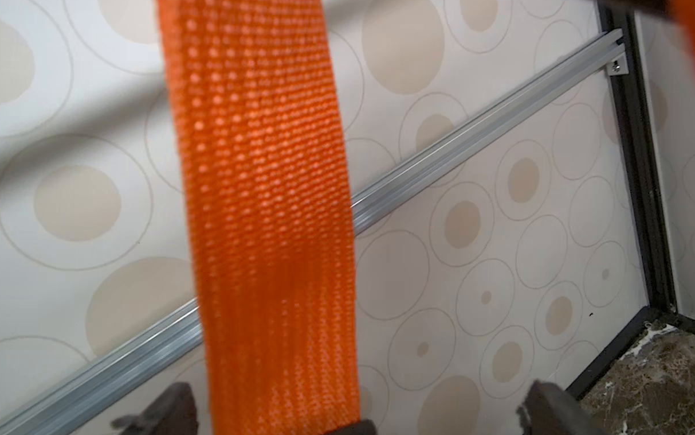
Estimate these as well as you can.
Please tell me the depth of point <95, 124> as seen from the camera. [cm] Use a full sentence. The estimated depth of point <95, 124> from the camera is 31.0 centimetres.
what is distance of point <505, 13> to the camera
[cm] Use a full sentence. Looking through the camera, point <505, 13> is about 44.7 centimetres away.
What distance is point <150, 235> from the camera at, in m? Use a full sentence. Point <150, 235> lies at roughly 0.345 metres from the camera.
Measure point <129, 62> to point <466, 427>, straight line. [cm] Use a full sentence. The actual distance between point <129, 62> and point <466, 427> is close to 57.9 centimetres.
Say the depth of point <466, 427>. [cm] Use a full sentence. Looking through the camera, point <466, 427> is about 56.1 centimetres away.
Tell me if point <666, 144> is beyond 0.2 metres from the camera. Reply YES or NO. YES
